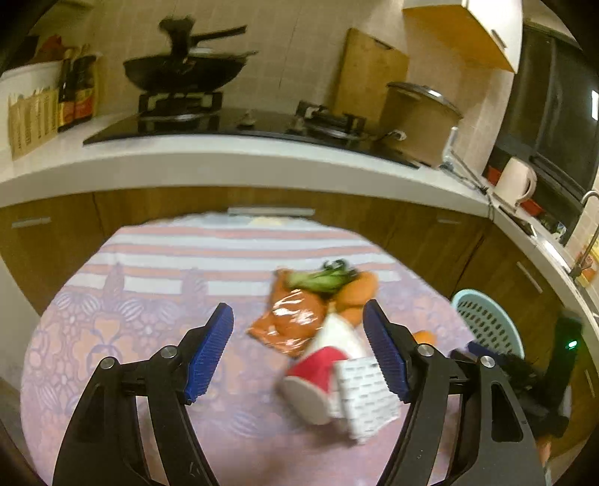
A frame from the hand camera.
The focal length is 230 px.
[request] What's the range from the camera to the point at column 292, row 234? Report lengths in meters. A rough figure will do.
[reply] 0.33 meters
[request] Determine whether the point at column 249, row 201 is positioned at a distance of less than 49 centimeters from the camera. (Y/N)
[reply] Y
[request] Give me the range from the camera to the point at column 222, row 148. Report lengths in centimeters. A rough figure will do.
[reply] 28 centimeters
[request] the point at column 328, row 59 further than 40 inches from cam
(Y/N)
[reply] N
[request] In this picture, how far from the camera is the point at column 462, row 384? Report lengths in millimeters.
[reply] 62 millimeters
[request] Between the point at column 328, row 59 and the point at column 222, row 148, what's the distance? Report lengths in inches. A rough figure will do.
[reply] 29 inches
